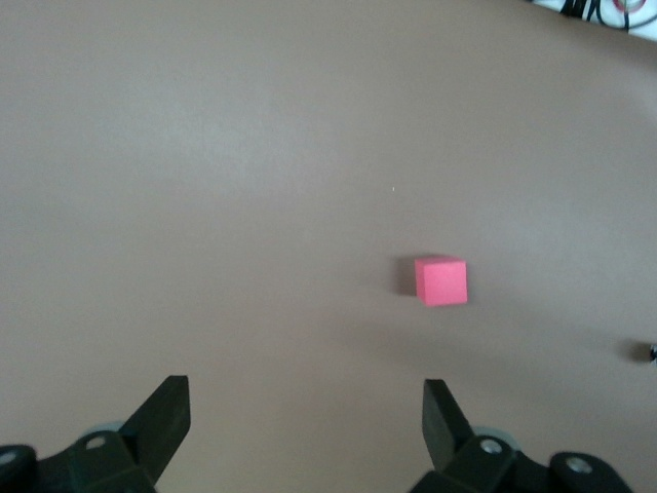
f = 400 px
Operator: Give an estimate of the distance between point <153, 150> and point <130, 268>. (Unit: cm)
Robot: It's about 18.9 centimeters.
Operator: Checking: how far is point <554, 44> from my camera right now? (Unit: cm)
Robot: Its depth is about 58.0 centimeters.
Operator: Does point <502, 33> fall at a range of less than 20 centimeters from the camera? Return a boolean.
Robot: False
